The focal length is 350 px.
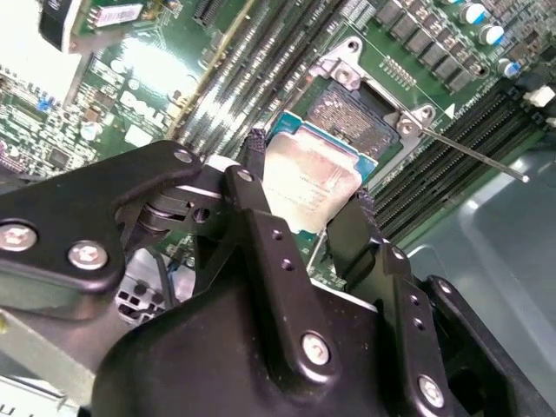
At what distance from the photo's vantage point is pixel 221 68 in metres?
0.181

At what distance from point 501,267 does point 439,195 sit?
57mm

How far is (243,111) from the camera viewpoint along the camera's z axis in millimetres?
193

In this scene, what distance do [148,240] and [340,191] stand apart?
0.082m

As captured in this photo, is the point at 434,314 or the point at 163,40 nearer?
the point at 434,314

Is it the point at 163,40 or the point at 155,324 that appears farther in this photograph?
the point at 163,40

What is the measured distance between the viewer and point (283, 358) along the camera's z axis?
58mm

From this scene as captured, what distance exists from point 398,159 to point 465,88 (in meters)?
0.050

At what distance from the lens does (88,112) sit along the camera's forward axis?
20.0 cm

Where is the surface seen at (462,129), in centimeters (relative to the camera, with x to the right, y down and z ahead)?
(10.5, -4.3, 19.2)

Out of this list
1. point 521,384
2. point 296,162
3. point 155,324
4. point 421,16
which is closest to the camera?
point 155,324

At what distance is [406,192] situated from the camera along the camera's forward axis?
0.215 m

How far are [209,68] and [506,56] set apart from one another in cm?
15.2

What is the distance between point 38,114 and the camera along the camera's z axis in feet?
0.666

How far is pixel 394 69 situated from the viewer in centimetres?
17.9

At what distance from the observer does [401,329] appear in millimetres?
79

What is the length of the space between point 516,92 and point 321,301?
15.8cm

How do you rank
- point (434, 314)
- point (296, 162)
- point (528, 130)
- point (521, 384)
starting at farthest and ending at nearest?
point (528, 130), point (296, 162), point (434, 314), point (521, 384)

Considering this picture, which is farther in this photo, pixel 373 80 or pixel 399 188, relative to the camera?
pixel 399 188

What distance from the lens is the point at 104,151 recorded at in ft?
0.703

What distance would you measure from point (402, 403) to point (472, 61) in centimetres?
17.4

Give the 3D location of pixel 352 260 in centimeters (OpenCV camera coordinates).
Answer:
(2.8, 2.0, 13.0)

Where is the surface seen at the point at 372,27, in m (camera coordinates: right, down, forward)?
(0.047, -0.088, 0.169)
